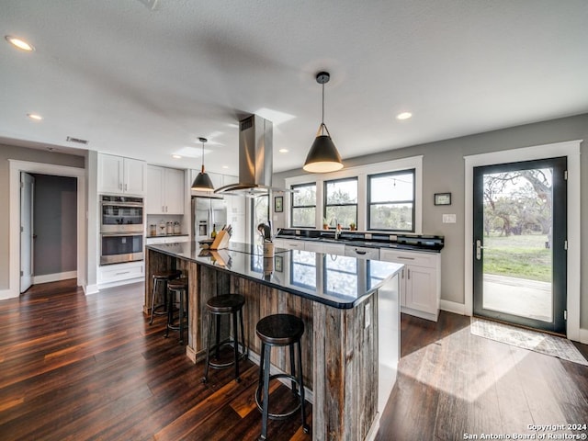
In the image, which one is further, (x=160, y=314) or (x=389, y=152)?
(x=389, y=152)

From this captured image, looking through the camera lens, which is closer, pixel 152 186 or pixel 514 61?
pixel 514 61

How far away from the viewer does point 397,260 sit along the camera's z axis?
10.9ft

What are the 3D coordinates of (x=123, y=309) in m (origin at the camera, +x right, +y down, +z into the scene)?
(-2.47, 1.29, 3.29)

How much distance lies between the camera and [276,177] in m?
5.95

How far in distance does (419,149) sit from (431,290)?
7.15 ft

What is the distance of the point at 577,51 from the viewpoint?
160 cm

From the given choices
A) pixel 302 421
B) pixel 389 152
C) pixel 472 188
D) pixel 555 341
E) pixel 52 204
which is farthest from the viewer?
pixel 52 204

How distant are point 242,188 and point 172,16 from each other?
1.61 m

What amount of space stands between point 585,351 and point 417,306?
1.51 meters

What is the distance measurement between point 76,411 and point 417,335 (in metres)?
3.13

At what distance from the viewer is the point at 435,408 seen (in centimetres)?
161

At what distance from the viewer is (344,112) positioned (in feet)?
8.35

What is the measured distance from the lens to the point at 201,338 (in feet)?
7.04

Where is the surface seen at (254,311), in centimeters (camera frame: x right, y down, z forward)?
(-37, 86, 214)

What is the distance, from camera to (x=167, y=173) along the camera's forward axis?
5266 mm

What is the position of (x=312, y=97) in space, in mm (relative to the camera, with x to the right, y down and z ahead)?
(184, -1199, 2213)

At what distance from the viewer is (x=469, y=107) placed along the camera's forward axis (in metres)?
2.43

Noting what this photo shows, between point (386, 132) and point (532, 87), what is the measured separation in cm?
141

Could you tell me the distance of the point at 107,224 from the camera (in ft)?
13.8

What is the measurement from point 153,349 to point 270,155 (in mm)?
2460

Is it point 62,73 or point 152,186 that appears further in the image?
point 152,186

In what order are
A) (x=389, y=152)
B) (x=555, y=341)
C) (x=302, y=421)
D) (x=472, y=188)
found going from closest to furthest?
(x=302, y=421) < (x=555, y=341) < (x=472, y=188) < (x=389, y=152)
